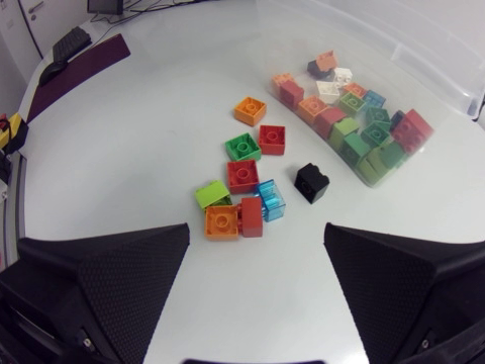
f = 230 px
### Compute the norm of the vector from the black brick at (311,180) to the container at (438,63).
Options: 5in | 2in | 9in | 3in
9in

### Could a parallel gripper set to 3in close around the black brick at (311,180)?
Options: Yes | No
Yes

